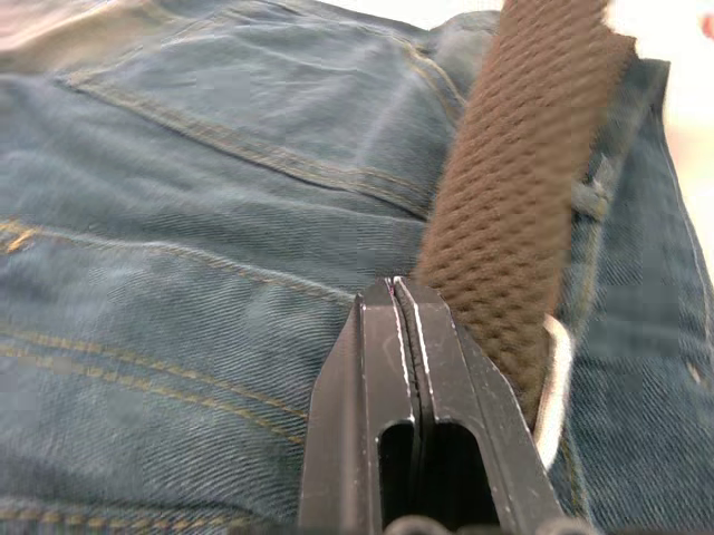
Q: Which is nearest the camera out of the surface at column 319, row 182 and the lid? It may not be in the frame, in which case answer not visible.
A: not visible
Q: So how far away from us is the woven strap in this picture? I need it in cm. A rough figure will do. It may not be in the frame, in which case answer not visible.
A: 10 centimeters
